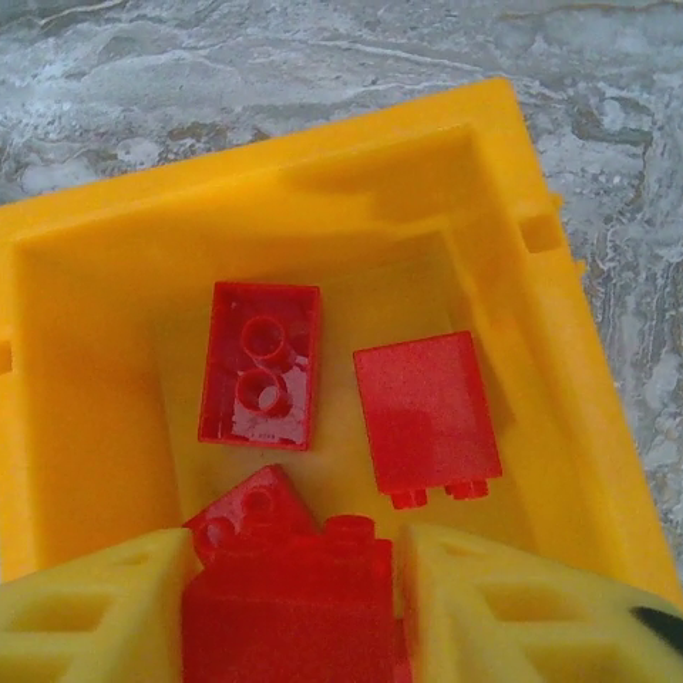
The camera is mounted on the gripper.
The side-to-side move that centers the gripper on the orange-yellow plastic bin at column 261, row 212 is 0.3 inches left.
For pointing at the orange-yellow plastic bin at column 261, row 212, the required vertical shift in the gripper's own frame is up.
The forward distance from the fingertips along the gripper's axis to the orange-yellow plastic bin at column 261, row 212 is 2.3 inches.
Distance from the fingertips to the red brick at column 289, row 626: 0.6 inches.
